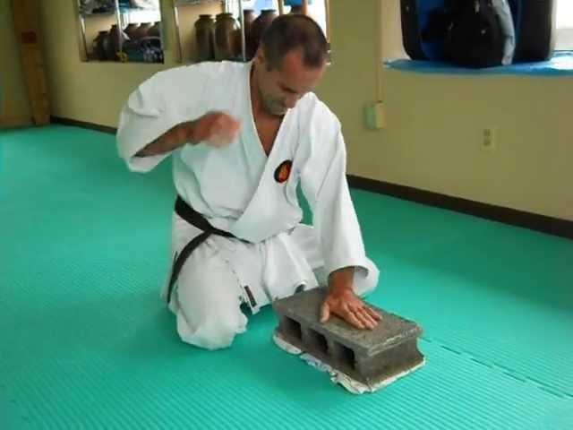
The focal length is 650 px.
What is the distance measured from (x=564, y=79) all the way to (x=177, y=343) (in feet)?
6.48

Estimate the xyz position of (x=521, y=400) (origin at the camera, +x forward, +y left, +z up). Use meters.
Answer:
(1.67, -0.61, -0.48)

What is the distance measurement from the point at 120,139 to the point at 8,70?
670cm

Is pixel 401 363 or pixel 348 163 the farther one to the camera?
pixel 348 163

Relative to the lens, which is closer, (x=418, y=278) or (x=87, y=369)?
(x=87, y=369)

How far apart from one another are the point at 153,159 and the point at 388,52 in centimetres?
213

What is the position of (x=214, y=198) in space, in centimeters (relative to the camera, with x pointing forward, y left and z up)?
(213, 24, 5)

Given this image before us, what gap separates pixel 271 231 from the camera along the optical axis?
2229mm

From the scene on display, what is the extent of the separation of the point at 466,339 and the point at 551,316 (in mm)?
340

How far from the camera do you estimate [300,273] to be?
89.1 inches

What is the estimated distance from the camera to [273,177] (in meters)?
2.08

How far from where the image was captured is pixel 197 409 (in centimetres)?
172

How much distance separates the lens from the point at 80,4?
7062mm

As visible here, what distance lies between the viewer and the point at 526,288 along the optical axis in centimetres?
236

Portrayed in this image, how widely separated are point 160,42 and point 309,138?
14.4ft

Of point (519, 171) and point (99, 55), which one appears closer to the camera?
point (519, 171)

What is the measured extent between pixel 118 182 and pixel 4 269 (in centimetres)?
173

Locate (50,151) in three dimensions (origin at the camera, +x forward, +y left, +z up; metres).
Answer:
(6.00, 2.19, 0.59)

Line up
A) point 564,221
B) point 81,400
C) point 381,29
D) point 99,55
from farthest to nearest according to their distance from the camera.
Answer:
point 99,55 → point 381,29 → point 564,221 → point 81,400

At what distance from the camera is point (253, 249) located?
2.24 metres

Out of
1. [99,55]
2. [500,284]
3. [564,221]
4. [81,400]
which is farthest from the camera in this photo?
[99,55]

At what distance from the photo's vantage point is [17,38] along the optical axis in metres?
7.79

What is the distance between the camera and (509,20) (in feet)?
10.3
